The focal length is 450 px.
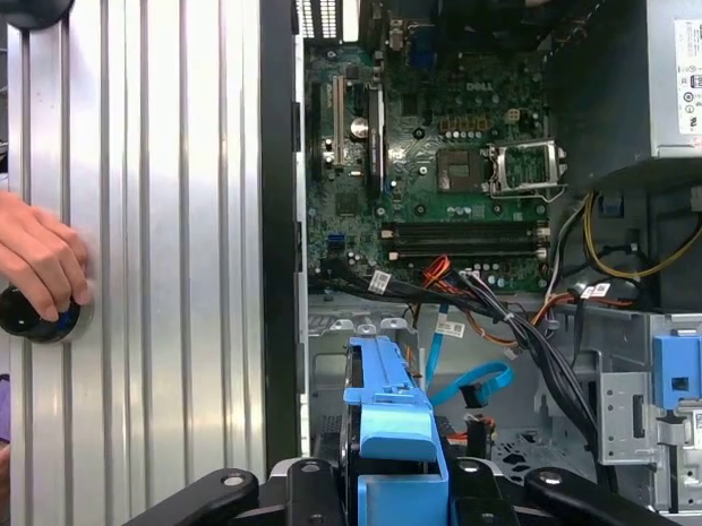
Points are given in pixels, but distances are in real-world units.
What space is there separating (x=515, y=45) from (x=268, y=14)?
0.730 feet

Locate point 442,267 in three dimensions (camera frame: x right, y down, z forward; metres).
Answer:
(0.076, 0.004, 0.373)

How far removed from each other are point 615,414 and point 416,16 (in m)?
0.357

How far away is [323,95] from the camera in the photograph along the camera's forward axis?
0.436 meters

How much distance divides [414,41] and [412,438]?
15.95 inches

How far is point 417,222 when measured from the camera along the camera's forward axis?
17.00 inches

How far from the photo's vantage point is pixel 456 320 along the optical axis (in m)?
0.394

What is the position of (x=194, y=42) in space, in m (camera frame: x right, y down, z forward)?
(-0.161, -0.227, 0.459)

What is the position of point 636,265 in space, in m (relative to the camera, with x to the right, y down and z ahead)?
(0.286, 0.002, 0.444)

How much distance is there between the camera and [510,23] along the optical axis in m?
0.360

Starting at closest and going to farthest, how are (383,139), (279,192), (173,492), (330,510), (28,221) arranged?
(330,510) < (279,192) < (383,139) < (28,221) < (173,492)

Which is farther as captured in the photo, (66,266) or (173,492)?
(173,492)

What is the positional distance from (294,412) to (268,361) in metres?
0.036

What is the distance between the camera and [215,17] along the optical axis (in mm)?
462

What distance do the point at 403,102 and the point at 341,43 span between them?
0.084 meters

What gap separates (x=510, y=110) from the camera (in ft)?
1.408

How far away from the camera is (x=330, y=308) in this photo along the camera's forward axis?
44.5 centimetres

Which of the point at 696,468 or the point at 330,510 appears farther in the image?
the point at 696,468

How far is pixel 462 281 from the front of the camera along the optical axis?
1.278 ft

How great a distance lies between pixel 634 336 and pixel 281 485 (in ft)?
0.952

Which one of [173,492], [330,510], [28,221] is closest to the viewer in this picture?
[330,510]

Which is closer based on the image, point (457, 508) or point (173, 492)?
point (457, 508)

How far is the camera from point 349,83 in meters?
0.431
